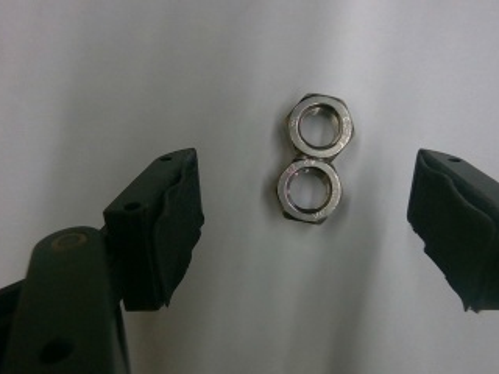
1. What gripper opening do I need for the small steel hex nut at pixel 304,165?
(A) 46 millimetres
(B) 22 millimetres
(B)
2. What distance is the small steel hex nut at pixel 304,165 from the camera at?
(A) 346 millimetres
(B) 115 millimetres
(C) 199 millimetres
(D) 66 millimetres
(B)
